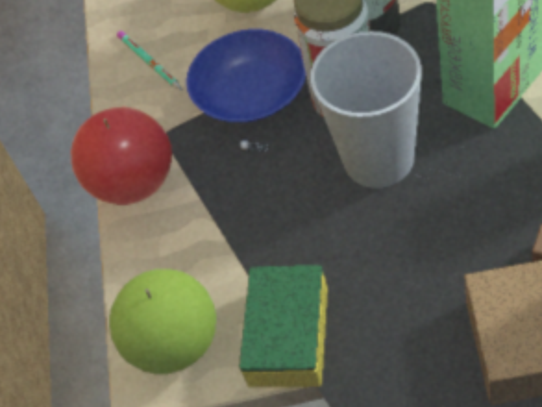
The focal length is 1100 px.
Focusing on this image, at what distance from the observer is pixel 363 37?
2.875ft

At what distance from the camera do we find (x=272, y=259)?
35.52 inches

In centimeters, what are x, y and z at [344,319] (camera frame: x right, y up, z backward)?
(5.8, -9.1, -85.9)

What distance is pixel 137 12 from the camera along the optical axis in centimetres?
109.4

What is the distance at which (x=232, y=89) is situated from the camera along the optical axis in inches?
39.75

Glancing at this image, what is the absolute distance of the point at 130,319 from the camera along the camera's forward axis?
812mm

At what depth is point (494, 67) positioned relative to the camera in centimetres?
87.5

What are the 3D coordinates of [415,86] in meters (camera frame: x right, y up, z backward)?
(0.110, 0.090, -0.835)

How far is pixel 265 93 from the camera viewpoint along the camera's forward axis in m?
1.000

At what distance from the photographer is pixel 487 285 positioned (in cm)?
80.6

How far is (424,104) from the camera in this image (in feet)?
3.174
